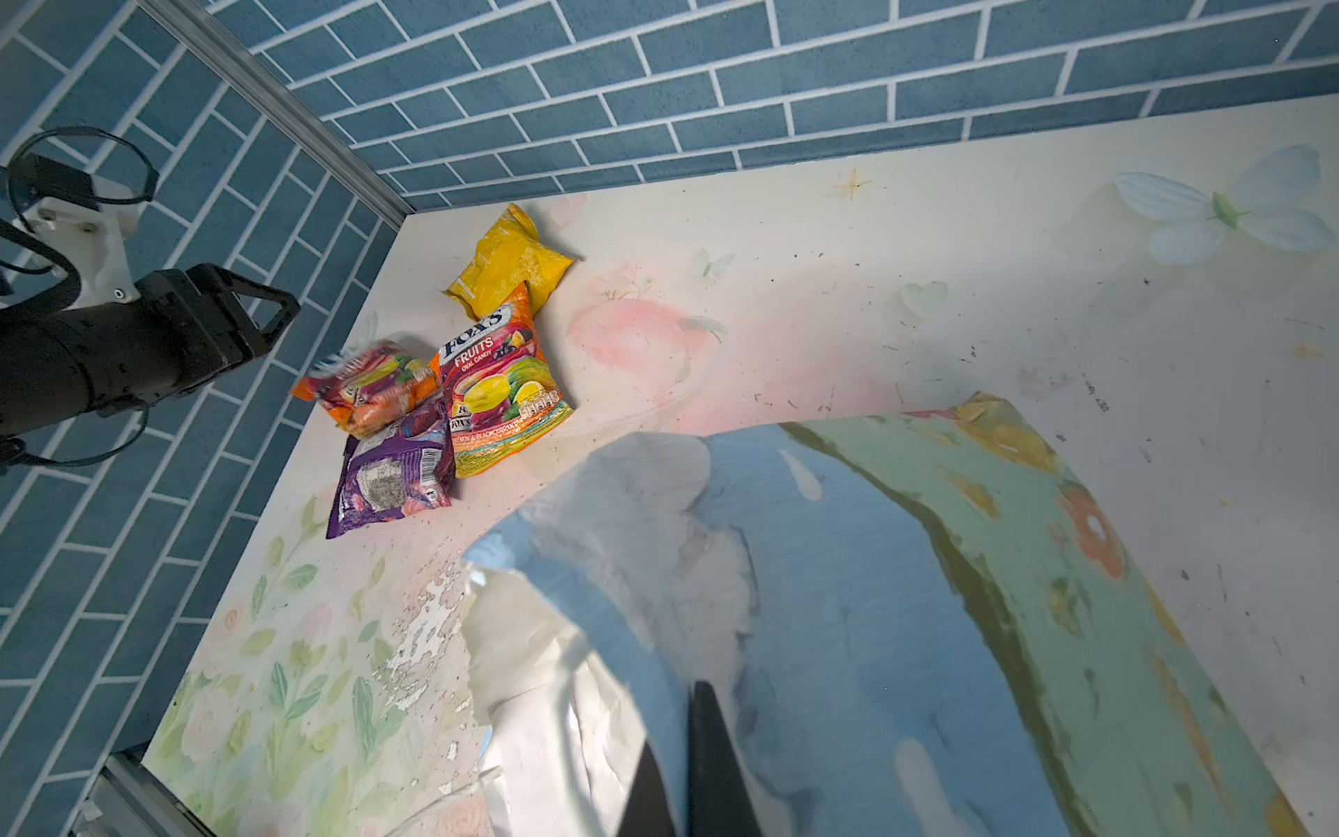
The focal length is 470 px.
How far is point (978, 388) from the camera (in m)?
0.339
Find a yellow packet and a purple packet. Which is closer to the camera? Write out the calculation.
Yellow packet: pixel (513, 259), depth ≈ 50.8 cm
Purple packet: pixel (397, 472), depth ≈ 44.7 cm
Depths: 44.7 < 50.8
Answer: purple packet
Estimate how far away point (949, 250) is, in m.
0.384
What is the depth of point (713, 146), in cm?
50.7
